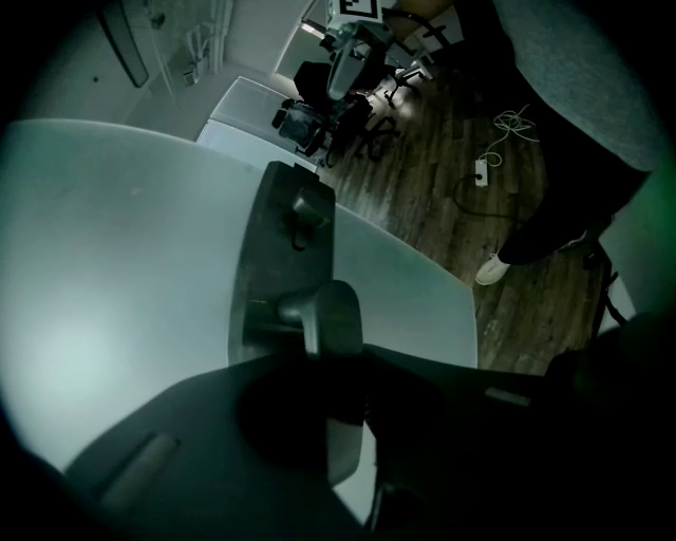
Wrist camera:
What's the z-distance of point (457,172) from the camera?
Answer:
0.89 m
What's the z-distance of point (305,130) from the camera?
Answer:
2.17 m
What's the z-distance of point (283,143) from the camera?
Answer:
2.45 m
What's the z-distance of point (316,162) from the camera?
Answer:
2.80 m
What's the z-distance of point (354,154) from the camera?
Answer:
1.94 m
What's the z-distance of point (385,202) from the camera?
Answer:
1.42 m
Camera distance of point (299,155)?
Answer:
2.68 m
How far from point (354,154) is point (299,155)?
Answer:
1.36 m
